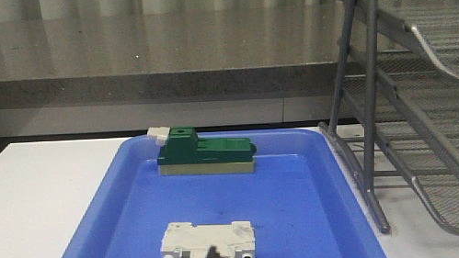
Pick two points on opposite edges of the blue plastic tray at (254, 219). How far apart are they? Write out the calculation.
Physical size ≈ 25.8 cm
Edges: (80, 223), (366, 218)
Apparent size = √((366 − 80)² + (223 − 218)²) = 286 px
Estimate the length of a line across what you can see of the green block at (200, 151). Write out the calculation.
Physical size ≈ 11.8 cm
Edges: (160, 151), (256, 151)
Apparent size = 256 − 160 = 96 px
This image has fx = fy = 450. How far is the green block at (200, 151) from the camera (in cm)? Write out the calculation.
Distance = focal length × physical size ÷ apparent size = 450 × 11.8 ÷ 96 = 55.3 cm
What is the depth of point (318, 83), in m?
0.65
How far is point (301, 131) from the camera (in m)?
0.58
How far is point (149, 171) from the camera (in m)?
0.57
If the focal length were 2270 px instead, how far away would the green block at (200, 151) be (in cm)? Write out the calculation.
Distance = focal length × physical size ÷ apparent size = 2270 × 11.8 ÷ 96 = 279.0 cm
